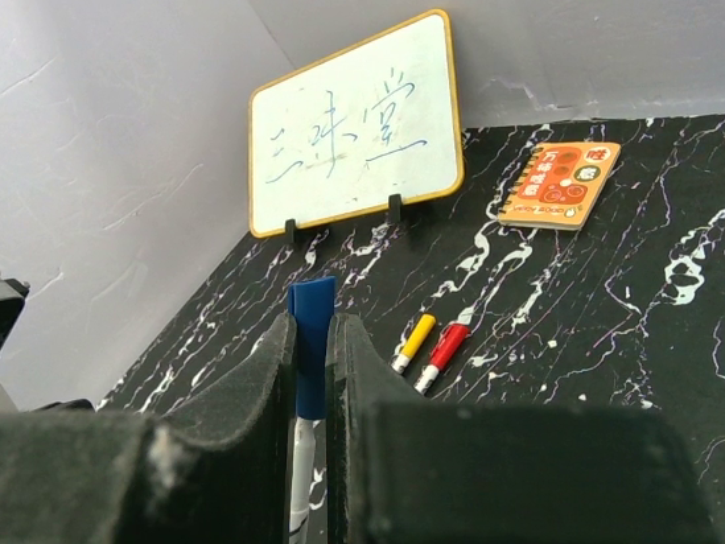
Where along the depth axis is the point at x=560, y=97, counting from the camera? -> It's roughly 55.4cm from the lens.
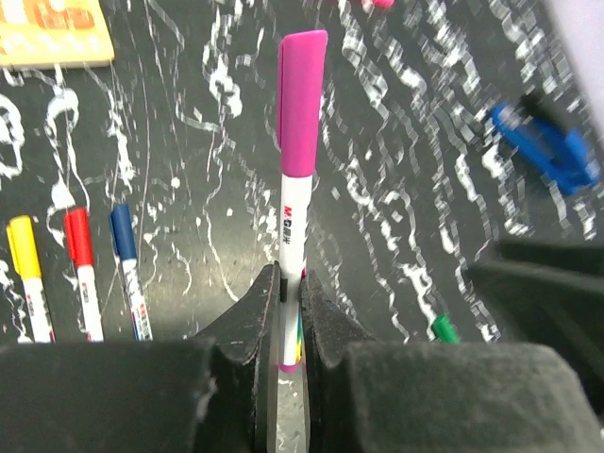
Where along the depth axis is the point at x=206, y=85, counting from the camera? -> It's roughly 32.5cm from the lens.
